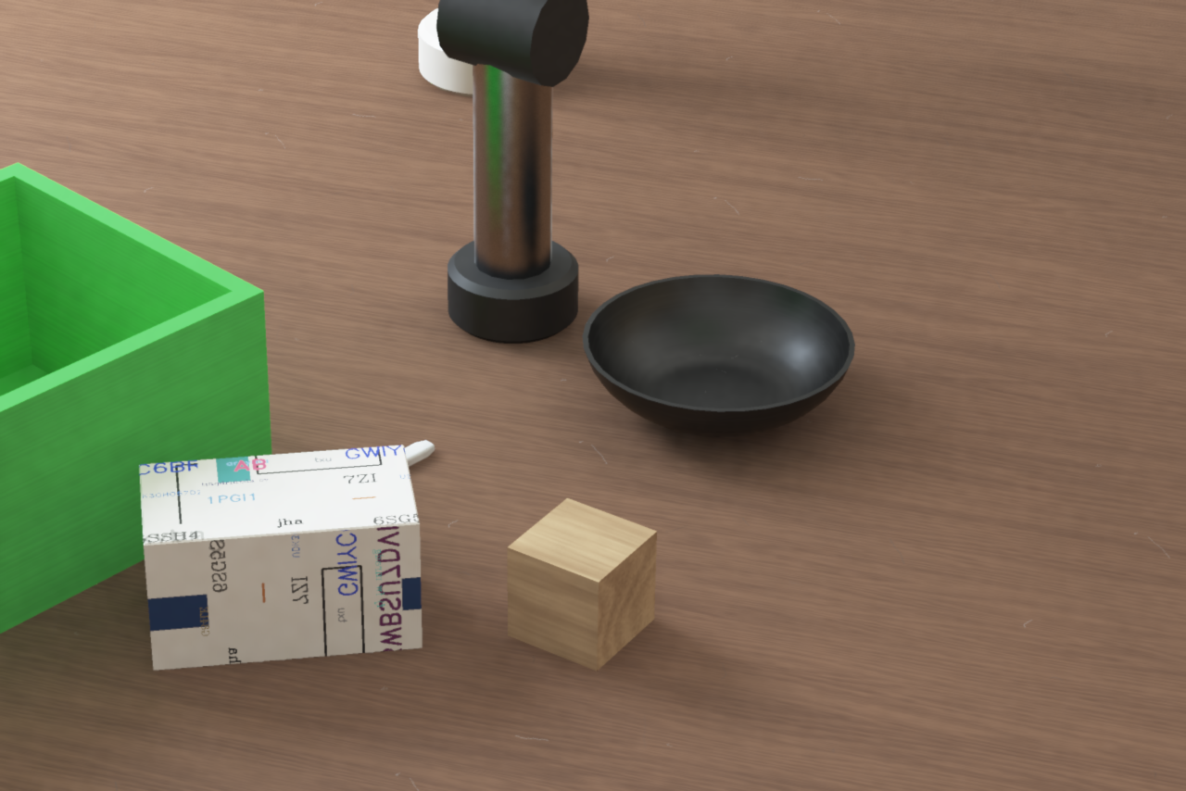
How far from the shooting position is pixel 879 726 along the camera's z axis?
137.9cm

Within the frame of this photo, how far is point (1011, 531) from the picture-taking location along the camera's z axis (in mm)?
1520

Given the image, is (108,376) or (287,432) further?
(287,432)

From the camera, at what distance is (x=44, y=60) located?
1.99 metres

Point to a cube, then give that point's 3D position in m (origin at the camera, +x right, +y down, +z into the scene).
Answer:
[581, 583], at (-0.005, 0.088, 1.393)

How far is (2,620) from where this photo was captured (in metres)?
1.43

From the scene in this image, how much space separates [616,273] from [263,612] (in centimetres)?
42.4

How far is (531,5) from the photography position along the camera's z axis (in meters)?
1.57

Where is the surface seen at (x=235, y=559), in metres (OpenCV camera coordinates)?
(-0.166, 0.077, 1.383)

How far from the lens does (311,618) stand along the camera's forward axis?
140.7cm

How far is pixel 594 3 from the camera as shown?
2.08 metres

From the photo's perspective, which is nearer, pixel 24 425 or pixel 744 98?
pixel 24 425

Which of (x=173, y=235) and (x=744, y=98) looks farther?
(x=744, y=98)

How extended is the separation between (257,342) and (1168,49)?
0.81 metres

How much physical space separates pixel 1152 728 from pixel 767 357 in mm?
362

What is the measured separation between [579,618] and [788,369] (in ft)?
0.95

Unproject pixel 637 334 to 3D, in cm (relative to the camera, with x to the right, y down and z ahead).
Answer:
(2.5, -3.4, 165.0)

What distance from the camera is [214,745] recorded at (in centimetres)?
136.1
